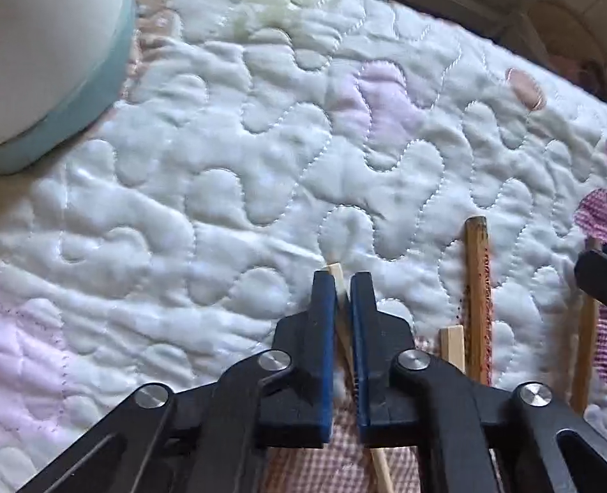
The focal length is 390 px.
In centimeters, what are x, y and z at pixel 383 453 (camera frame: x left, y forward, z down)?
(-2.7, 12.8, 7.7)

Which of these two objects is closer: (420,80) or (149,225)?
(149,225)

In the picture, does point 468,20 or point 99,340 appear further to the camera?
point 468,20

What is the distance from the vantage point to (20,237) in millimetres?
118

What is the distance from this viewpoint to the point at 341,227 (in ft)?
0.45

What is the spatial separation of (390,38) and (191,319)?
0.14 meters

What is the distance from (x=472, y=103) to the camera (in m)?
0.15

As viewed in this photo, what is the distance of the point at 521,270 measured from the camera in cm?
15.0

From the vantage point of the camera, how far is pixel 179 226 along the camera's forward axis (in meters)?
0.13

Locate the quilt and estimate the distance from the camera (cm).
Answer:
(216, 158), 13.4 cm

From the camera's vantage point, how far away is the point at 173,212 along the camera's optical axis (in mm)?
130

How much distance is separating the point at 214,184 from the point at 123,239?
0.122 ft

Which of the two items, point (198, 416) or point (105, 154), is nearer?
point (198, 416)

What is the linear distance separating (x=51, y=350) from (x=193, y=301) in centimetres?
5.7

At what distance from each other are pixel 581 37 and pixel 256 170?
83.4cm

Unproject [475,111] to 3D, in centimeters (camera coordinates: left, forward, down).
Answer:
(-7.5, 15.4, -5.8)

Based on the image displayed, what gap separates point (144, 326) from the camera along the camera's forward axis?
0.401 feet

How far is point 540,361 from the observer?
146mm
